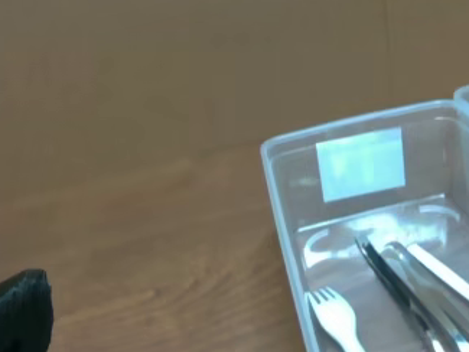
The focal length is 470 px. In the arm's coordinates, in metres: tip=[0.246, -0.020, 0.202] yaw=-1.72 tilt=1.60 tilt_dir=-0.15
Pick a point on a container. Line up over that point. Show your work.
Container: pixel (411, 175)
Going straight down, the gripper lands: below the picture
Error right in the picture ≈ 0.096 m
Error up in the picture ≈ 0.320 m
Picture right, in the arm's axes = (cos(yaw), sin(yaw)) = (cos(-1.72), sin(-1.72)) = (-0.149, -0.989)
Picture up, in the arm's axes = (-sin(yaw), cos(yaw)) = (0.989, -0.149)
Move = error right × picture right + error up × picture up = 0.096 × (-0.149, -0.989) + 0.320 × (0.989, -0.149) = (0.302, -0.143) m
Goal = tip + move = (0.246, -0.020) + (0.302, -0.143) = (0.548, -0.163) m
Distance to move = √(0.302² + (-0.143)²) = 0.334 m
Lined up before the move (within 0.02 m)? 0.334 ≥ 0.02, so no
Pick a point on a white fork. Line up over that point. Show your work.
White fork: pixel (334, 312)
Going straight down, the gripper lands: below the picture
Error right in the picture ≈ 0.005 m
Error up in the picture ≈ 0.182 m
Picture right, in the arm's axes = (cos(yaw), sin(yaw)) = (cos(-1.72), sin(-1.72)) = (-0.149, -0.989)
Picture up, in the arm's axes = (-sin(yaw), cos(yaw)) = (0.989, -0.149)
Move = error right × picture right + error up × picture up = 0.005 × (-0.149, -0.989) + 0.182 × (0.989, -0.149) = (0.179, -0.032) m
Goal = tip + move = (0.246, -0.020) + (0.179, -0.032) = (0.425, -0.052) m
Distance to move = √(0.179² + (-0.032)²) = 0.182 m
Lined up before the move (within 0.02 m)? 0.182 ≥ 0.02, so no
